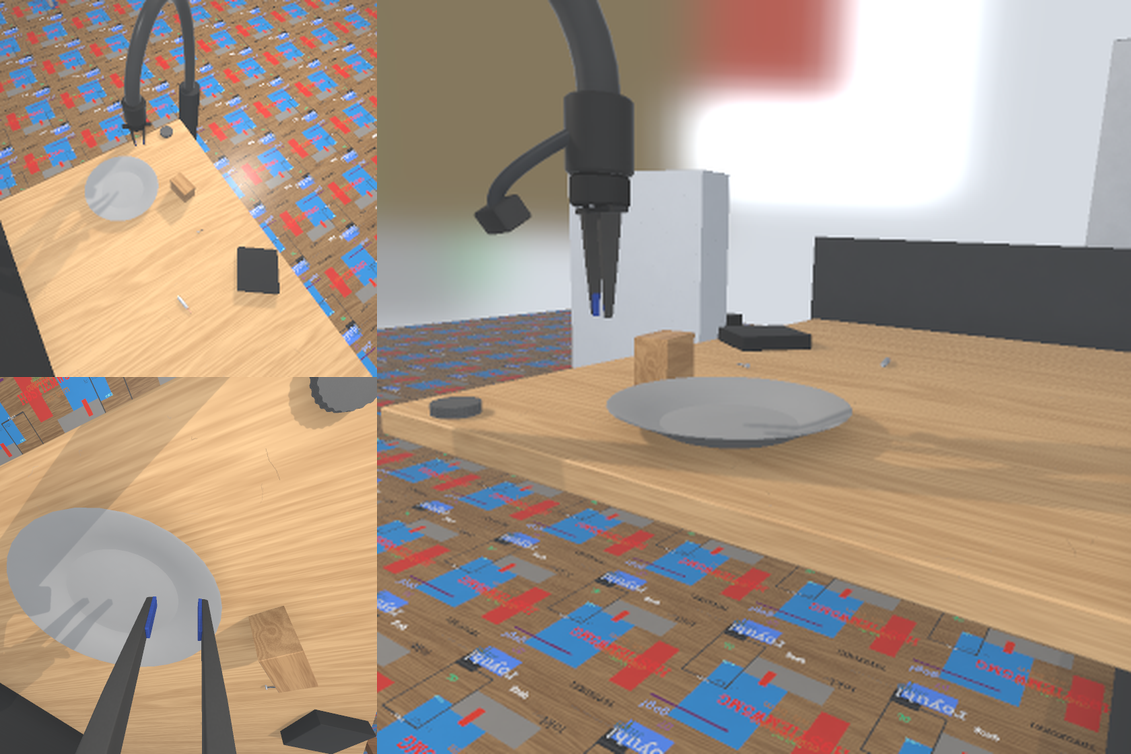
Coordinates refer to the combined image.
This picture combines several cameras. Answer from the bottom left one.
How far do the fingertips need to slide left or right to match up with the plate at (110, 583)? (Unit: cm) Left 9.3 cm
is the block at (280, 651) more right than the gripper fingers Yes
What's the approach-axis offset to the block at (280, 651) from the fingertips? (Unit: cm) 4.5 cm
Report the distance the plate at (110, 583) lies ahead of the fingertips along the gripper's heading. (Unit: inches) 4.1 in
